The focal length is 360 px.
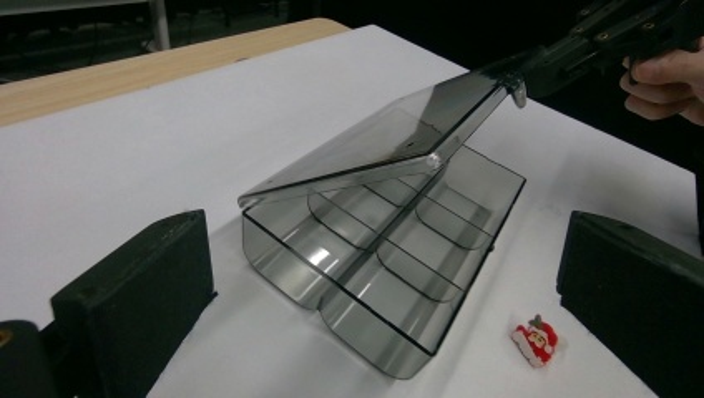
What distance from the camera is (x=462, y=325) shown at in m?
0.23

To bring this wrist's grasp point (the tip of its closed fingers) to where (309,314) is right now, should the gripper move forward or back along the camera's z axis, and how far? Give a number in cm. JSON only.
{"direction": "forward", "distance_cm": 9.9}

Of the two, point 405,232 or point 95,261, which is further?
point 405,232

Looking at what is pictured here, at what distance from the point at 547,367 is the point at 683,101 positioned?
0.23 meters

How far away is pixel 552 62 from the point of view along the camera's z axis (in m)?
0.23

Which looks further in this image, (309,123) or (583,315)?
(309,123)

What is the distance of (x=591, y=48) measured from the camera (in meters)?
0.23

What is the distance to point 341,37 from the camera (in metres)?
0.53

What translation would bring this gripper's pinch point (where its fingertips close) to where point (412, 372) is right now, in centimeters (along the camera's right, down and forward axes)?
(2.0, 7.8, 6.4)

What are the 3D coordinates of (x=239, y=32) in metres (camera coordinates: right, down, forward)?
(-0.661, -0.984, 2.111)

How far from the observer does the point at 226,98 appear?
0.35 m

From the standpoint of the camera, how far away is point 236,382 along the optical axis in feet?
0.59

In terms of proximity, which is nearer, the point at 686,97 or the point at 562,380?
the point at 562,380

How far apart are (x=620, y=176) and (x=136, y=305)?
1.626 feet

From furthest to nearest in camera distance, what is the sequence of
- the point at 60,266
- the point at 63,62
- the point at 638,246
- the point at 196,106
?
1. the point at 63,62
2. the point at 196,106
3. the point at 60,266
4. the point at 638,246

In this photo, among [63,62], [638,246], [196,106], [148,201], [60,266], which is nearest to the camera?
[638,246]

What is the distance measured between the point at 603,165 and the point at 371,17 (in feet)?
3.51

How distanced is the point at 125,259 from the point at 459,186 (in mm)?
286

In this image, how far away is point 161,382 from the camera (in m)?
0.17

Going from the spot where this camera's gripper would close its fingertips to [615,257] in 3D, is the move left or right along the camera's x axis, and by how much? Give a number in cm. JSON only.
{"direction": "right", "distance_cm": 4.3}

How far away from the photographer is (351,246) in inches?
9.93

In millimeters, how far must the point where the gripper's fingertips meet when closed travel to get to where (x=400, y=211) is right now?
146

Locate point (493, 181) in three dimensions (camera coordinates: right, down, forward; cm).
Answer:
(11.6, -1.4, 29.4)

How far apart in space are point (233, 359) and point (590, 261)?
172 millimetres

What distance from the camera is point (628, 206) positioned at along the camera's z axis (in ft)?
1.22

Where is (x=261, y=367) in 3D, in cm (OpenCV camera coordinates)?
(-4.7, 8.7, 18.6)

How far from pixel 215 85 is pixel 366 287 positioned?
0.869 ft
